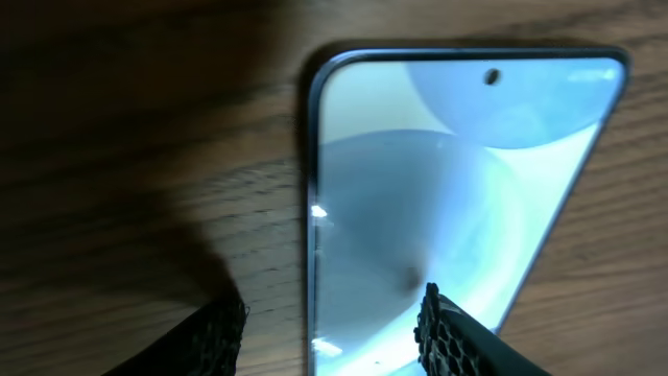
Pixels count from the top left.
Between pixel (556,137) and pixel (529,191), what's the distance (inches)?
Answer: approximately 0.6 in
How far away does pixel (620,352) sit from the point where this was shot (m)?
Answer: approximately 0.214 m
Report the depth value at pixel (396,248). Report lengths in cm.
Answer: approximately 9.2 cm
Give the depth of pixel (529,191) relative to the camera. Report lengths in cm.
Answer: approximately 9.3 cm
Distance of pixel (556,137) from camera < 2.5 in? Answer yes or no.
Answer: no
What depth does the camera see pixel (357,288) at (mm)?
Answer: approximately 98 mm
